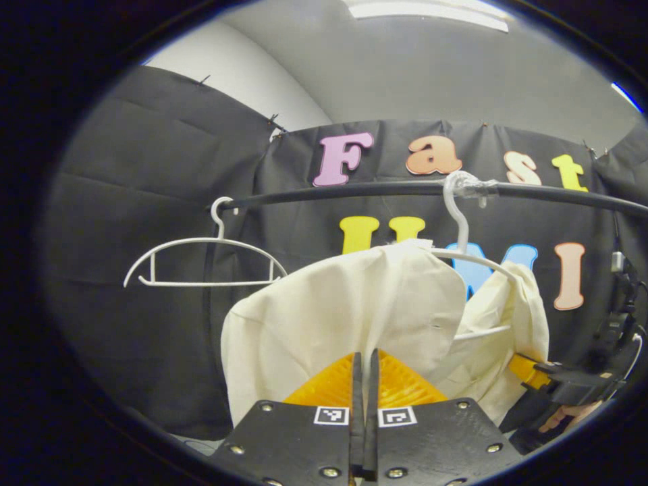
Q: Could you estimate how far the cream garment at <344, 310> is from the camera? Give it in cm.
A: about 14.7 cm
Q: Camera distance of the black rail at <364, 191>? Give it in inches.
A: about 10.3 in
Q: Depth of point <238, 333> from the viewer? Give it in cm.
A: about 14.2 cm
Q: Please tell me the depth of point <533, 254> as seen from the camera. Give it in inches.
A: about 19.8 in
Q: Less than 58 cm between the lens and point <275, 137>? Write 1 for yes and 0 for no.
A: 0
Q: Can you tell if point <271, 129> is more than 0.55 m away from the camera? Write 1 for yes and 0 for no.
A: 1
